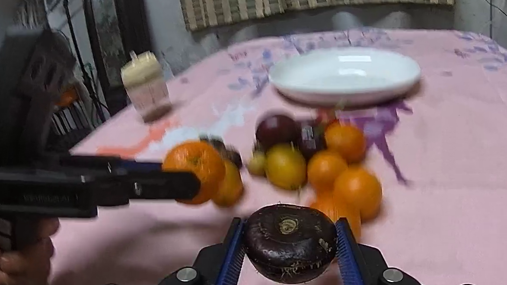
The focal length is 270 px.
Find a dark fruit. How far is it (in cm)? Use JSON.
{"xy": [290, 242], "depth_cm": 10.4}
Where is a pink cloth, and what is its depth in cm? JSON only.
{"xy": [465, 143], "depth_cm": 24.6}
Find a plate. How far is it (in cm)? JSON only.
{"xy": [355, 77], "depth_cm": 45.6}
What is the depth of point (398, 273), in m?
0.077
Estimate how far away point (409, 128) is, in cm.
29.2
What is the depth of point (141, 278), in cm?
17.0
